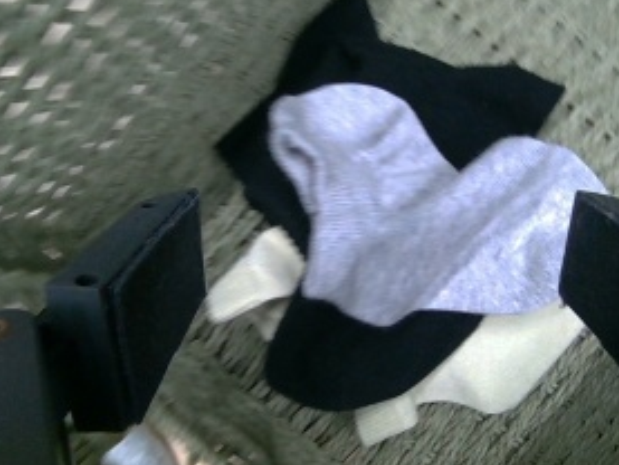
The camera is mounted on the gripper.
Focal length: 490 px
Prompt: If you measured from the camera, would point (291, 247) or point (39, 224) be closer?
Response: Point (291, 247).

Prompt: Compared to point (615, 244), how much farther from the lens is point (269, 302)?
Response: ~9.3 centimetres.

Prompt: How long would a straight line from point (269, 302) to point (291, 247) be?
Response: ~2.2 centimetres.

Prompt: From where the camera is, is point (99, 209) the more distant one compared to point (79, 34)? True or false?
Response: True.

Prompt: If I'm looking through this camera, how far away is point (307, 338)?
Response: ~16.8 centimetres.

